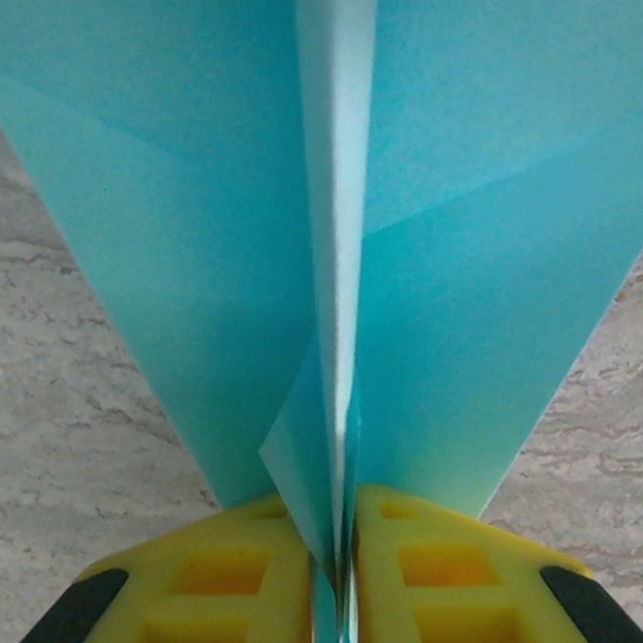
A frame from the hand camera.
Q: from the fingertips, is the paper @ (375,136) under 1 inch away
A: no
